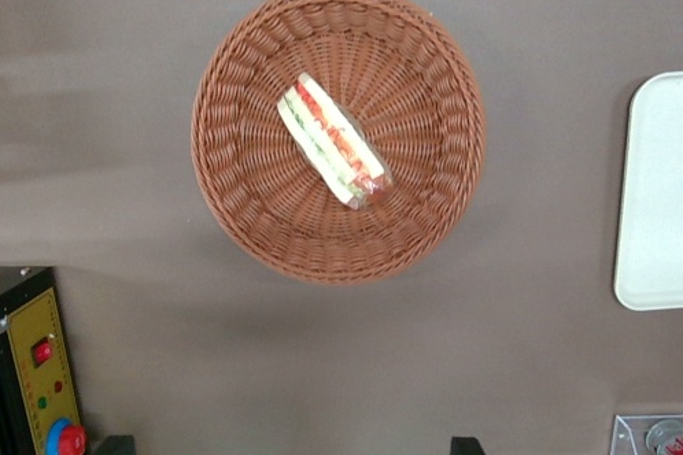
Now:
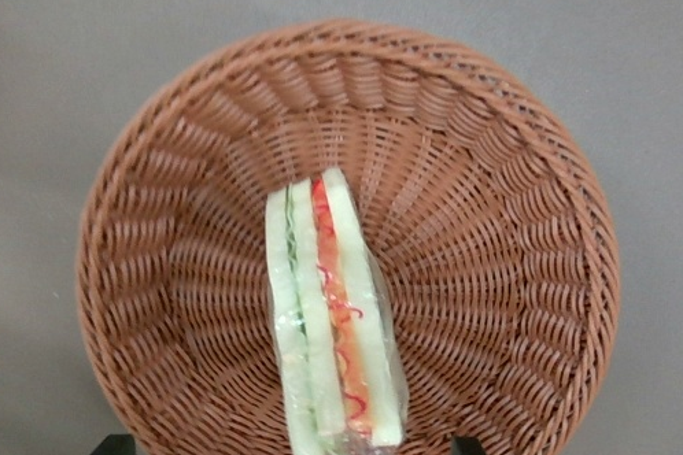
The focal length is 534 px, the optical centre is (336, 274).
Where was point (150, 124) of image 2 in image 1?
[205, 92]
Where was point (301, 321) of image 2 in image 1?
[317, 146]
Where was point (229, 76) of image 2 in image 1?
[233, 49]
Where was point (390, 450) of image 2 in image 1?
[380, 177]
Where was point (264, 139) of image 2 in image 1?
[261, 78]
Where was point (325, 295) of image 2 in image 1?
[324, 130]
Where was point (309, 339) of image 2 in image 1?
[324, 151]
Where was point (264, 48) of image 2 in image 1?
[243, 28]
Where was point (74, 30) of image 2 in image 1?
[141, 69]
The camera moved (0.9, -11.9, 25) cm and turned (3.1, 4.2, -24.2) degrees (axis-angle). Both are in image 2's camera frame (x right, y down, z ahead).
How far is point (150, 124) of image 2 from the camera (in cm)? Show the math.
In image 1: (205, 92)
Lens distortion: small
With the camera's turn undone = (205, 92) rotated by (-3.1, -4.2, 24.2) degrees = (247, 75)
Parallax in x = 247 - 150 = 97 px
Pixels from centre = 247 - 336 = -89 px
Depth = (focal length * move right - pixels from centre * move ahead) / parallax = (534 * 0.9 - (-89) * 25) / 97 = (480.6 - (-2225)) / 97 = 2705.6 / 97 = 27.9 cm
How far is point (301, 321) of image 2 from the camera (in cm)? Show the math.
In image 1: (317, 146)
Lens distortion: small
With the camera's turn undone = (317, 146) rotated by (-3.1, -4.2, 24.2) degrees = (327, 171)
Parallax in y = 171 - 321 = -150 px
Pixels from centre = 171 - 274 = -103 px
Depth = (focal length * move down - pixels from centre * move ahead) / parallax = (534 * (-11.9) - (-103) * 25) / (-150) = (-6354.6 - (-2575)) / (-150) = -3779.6 / (-150) = 25.2 cm
